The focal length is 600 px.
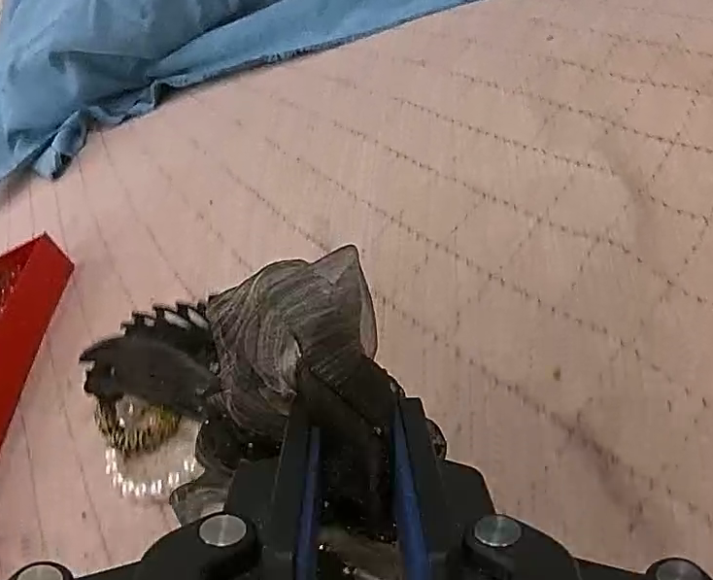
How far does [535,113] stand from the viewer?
28.7 centimetres

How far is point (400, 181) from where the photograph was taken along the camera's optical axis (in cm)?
30.2

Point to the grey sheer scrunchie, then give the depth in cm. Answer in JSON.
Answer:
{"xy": [290, 337], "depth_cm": 11.1}

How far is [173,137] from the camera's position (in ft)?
1.599

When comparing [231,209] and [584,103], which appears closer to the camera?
[584,103]

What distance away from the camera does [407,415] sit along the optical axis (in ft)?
0.367

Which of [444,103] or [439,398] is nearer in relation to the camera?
[439,398]

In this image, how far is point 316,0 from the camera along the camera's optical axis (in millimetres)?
482

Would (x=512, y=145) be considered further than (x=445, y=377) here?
Yes

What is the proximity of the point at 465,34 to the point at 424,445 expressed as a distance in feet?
1.127

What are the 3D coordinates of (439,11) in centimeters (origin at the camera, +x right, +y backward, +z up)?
(6.5, -41.9, 21.3)

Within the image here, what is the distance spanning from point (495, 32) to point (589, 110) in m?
0.122

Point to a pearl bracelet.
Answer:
(140, 483)

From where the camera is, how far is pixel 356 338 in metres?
0.115

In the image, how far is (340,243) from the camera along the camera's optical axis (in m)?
0.291

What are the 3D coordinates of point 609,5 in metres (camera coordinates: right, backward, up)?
(0.162, -0.324, 0.179)

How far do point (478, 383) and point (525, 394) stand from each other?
0.019 meters

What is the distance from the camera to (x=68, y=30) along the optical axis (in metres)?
0.553

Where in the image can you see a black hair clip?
(145, 366)

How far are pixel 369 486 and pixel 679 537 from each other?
0.304 ft
